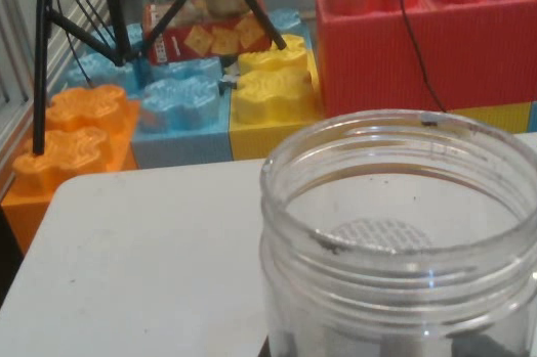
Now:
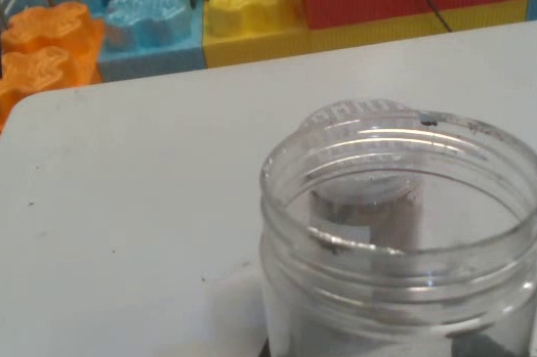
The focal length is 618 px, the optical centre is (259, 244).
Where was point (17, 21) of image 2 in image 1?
[59, 100]
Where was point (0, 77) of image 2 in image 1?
[42, 153]
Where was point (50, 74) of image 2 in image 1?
[89, 153]
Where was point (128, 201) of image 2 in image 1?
[161, 283]
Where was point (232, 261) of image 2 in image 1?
[254, 347]
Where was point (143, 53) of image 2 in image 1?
[174, 136]
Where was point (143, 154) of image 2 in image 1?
[176, 240]
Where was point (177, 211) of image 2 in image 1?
[206, 296]
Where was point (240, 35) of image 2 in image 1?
[264, 124]
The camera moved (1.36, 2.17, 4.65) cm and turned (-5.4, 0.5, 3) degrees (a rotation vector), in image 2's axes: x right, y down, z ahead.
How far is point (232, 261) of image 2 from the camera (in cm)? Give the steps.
In image 1: (254, 347)
Lens distortion: small
Corrected for the turn = (254, 347) rotated by (5.4, -0.5, -3) degrees = (253, 288)
Disparity in y = 288 - 261 = 27 px
Pixels from centre = 288 - 244 = 44 px
Depth = (focal length × move down - pixels from centre × move ahead) / disparity = (618 × 2.17 - 44 × 4.65) / 27 = (1341.06 - 204.6) / 27 = 1136.46 / 27 = 42.1 cm
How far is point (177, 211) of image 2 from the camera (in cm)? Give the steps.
In image 1: (206, 296)
Lens distortion: small
Corrected for the turn = (206, 296) rotated by (5.4, -0.5, -3) degrees = (202, 241)
Disparity in y = 241 - 211 = 30 px
Pixels from centre = 241 - 244 = -3 px
Depth = (focal length × move down - pixels from centre × move ahead) / disparity = (618 × 2.17 - (-3) × 4.65) / 30 = (1341.06 - (-13.95)) / 30 = 1355.01 / 30 = 45.2 cm
